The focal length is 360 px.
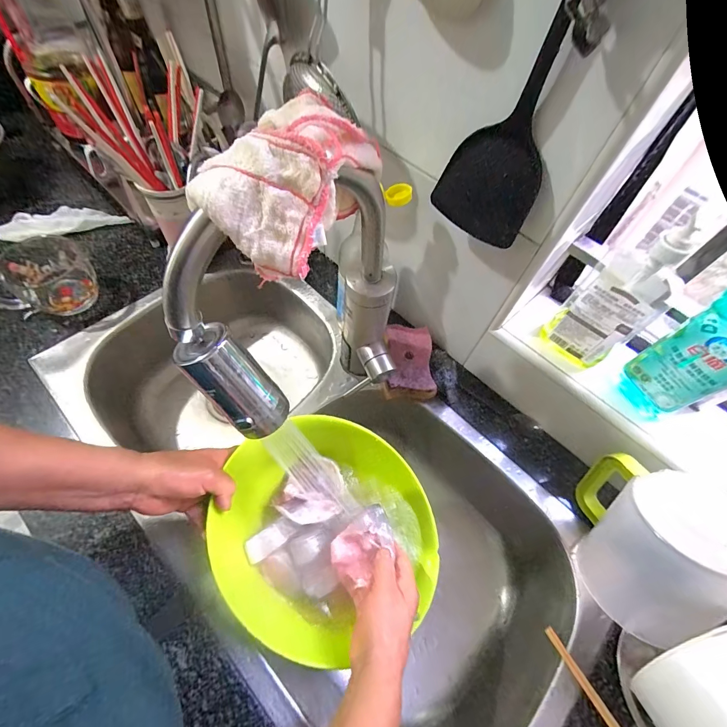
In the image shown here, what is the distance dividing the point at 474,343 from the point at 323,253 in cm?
33.6

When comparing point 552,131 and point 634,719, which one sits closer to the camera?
point 552,131

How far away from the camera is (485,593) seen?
55.2 cm

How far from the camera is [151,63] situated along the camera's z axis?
0.685 m

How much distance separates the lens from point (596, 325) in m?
0.408

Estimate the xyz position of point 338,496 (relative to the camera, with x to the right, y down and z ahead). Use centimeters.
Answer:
(-3.4, 18.2, 49.1)

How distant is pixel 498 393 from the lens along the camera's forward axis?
0.561 metres

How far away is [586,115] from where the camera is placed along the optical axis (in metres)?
0.284

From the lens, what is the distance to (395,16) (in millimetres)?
344

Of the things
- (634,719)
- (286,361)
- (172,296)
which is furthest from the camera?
(286,361)

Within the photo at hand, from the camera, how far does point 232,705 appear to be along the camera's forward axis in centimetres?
36.2

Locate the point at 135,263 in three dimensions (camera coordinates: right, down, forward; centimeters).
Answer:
(-40.8, -17.9, 64.4)

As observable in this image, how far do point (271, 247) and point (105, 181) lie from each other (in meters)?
0.742

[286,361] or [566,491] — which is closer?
[566,491]

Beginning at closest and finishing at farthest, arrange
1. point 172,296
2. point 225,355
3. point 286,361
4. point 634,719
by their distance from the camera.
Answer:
point 172,296 < point 225,355 < point 634,719 < point 286,361

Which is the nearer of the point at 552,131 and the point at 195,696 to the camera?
the point at 552,131

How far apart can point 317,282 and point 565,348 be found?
0.440 m

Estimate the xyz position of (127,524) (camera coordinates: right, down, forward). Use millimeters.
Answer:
(-285, 195, 434)

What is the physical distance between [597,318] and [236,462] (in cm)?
43.6

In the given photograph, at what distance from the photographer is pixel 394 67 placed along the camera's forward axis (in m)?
0.381

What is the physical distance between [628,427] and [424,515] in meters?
0.268

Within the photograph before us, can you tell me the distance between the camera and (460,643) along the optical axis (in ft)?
1.714

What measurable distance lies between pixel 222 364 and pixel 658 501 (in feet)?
1.448
